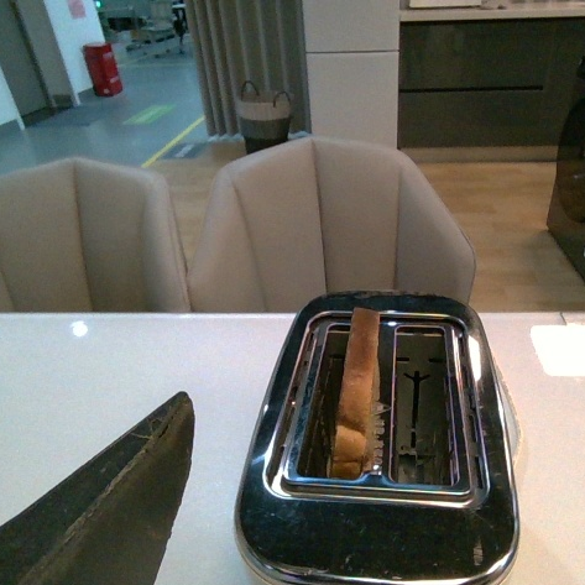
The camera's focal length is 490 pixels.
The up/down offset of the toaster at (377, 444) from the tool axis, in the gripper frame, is 15 cm down.
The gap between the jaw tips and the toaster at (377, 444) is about 20 cm.
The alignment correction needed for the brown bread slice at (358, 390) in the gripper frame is 1 cm to the left and 12 cm down.
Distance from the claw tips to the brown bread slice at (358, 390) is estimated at 19 cm.
